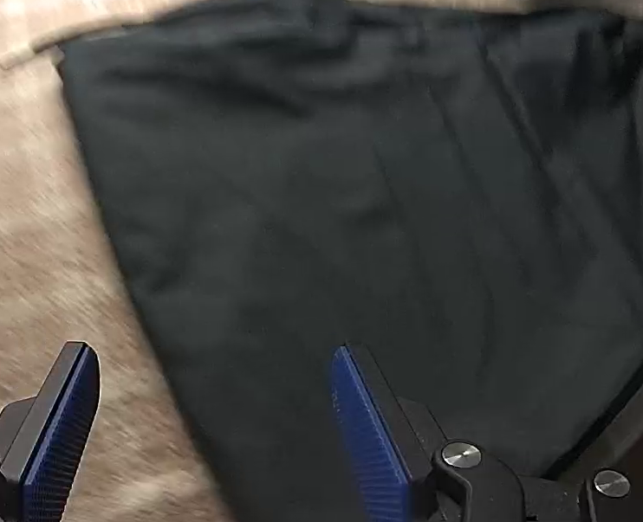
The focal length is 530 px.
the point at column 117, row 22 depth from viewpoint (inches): 10.5
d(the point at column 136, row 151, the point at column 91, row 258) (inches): 1.9
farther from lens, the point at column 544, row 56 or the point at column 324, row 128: point at column 544, row 56
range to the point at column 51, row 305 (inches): 7.0
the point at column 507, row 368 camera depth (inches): 8.0
